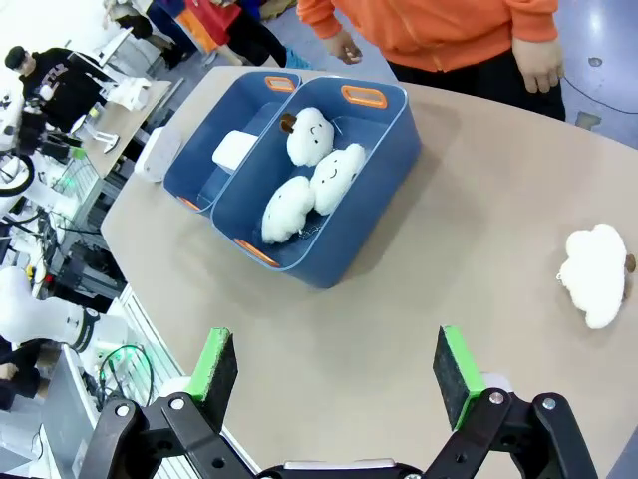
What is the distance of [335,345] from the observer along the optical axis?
42.9 centimetres

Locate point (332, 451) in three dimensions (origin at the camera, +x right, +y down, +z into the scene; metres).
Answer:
(0.015, 0.237, 0.372)

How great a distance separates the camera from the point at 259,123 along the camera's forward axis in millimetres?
693

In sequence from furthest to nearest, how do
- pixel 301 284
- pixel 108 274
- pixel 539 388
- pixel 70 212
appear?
pixel 108 274
pixel 70 212
pixel 301 284
pixel 539 388

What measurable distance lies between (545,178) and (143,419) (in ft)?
1.487

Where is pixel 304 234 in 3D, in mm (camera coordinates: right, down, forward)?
(-22, -17, 515)

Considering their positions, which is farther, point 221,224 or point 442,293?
point 221,224

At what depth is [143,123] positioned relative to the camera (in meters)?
1.569

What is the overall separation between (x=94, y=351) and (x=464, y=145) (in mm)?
976

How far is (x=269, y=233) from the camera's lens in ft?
1.640

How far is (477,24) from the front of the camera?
1.491ft

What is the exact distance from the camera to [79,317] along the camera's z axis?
2.587 feet

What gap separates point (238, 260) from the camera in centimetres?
57.3

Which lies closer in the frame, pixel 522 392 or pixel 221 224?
pixel 522 392

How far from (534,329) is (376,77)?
6.541 ft

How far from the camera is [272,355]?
468 mm

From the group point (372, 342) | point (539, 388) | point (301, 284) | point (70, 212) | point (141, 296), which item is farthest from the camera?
point (70, 212)

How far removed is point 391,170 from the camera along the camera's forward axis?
43.6 cm

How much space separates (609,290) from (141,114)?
1937 mm

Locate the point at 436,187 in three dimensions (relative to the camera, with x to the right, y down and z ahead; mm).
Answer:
(150, -76, 447)

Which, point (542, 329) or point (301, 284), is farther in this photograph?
point (301, 284)

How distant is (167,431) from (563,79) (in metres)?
1.938

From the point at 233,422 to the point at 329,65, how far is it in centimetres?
244.5
